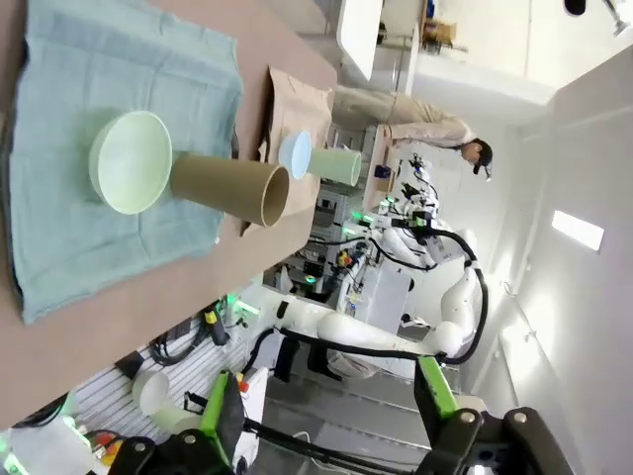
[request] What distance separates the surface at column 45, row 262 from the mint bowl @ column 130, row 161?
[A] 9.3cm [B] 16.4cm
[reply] B
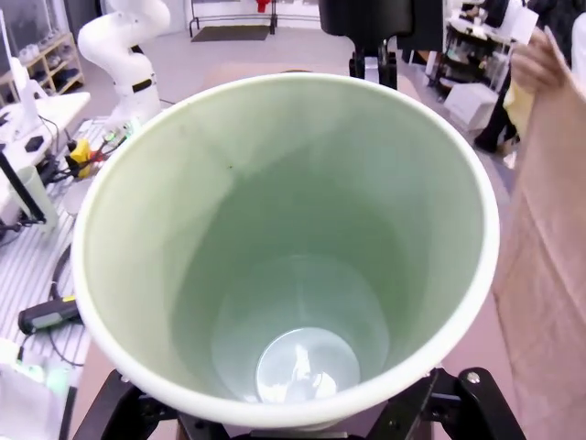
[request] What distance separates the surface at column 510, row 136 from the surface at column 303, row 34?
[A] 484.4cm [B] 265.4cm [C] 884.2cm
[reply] B
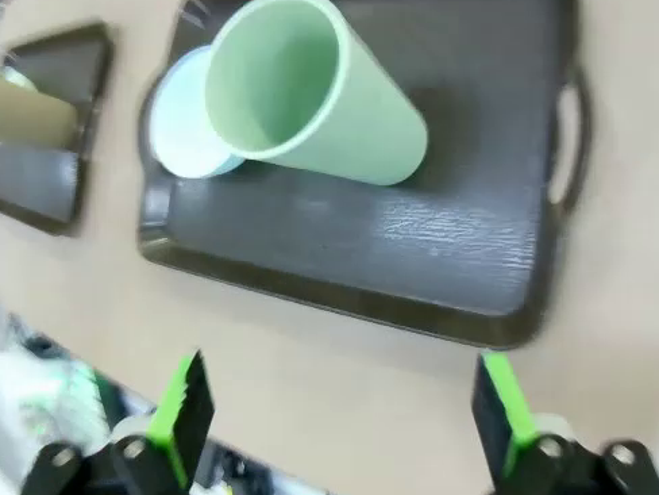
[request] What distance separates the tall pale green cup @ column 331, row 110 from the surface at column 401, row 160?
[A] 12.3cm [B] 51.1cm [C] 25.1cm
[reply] A
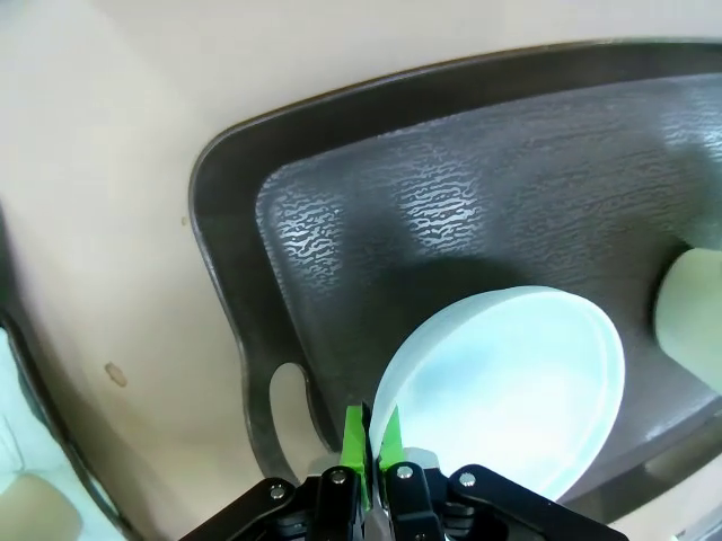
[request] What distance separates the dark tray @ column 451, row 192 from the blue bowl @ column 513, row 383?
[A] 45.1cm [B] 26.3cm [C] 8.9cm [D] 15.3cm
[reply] C
